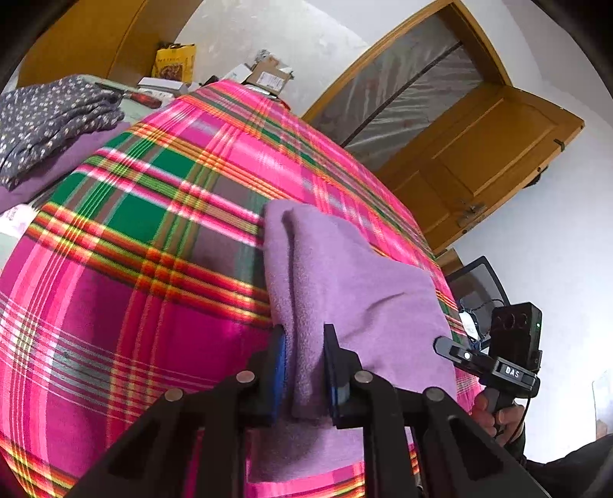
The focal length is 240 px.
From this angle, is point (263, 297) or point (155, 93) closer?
point (263, 297)

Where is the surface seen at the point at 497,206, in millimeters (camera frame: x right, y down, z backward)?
(940, -235, -862)

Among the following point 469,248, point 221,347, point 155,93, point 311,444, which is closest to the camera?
point 311,444

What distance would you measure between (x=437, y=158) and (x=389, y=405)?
170.8cm

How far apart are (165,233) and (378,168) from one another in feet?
6.770

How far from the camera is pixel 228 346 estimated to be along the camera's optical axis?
0.409 ft

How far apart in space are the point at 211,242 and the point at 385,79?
183.6 cm

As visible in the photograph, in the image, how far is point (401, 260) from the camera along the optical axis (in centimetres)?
41.0

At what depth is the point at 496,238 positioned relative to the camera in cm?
103.8

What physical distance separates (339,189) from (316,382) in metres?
0.358

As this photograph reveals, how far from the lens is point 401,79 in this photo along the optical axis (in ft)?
4.331

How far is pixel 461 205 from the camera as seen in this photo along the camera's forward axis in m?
1.042

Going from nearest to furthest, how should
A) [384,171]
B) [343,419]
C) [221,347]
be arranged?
[343,419], [221,347], [384,171]

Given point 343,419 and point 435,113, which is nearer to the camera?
point 343,419

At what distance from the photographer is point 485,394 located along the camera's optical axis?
0.181 metres

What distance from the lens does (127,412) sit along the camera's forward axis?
65 millimetres

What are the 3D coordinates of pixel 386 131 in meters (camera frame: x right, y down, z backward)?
(0.651, -0.966, -1.671)

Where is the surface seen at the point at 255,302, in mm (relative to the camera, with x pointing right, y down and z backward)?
(-35, 37, -157)

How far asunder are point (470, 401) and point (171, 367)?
50.2cm

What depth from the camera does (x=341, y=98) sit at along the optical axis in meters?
1.450

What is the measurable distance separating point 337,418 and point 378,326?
10.8 cm

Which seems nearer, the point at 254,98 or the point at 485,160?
the point at 254,98

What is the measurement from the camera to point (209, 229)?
168 millimetres
